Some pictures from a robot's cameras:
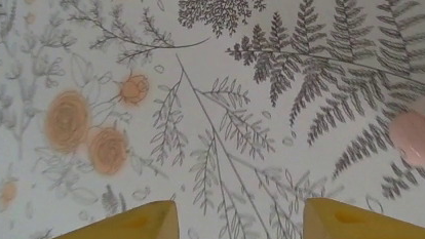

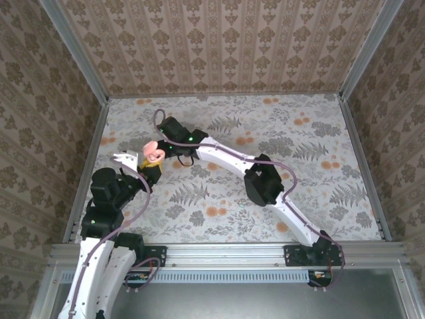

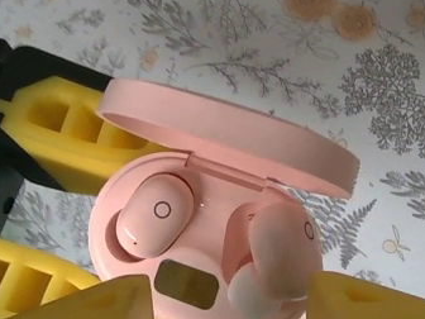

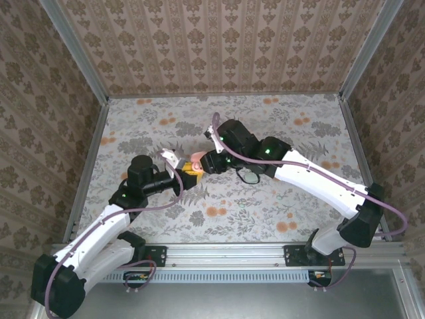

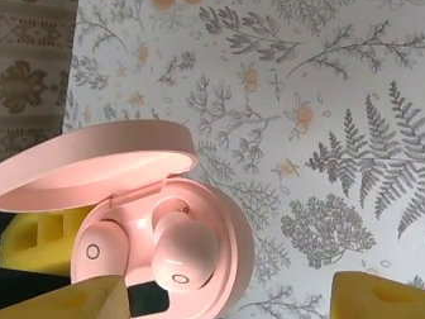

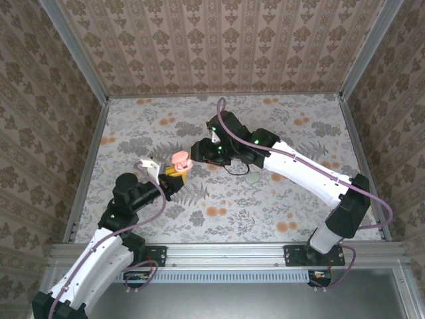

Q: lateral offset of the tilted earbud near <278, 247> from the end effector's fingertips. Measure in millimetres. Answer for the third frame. 12 mm right
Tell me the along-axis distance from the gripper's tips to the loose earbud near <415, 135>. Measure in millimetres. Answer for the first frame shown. 68 mm
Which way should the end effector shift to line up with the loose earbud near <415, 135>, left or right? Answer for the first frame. right
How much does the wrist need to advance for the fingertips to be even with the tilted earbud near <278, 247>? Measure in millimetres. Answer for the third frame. 20 mm
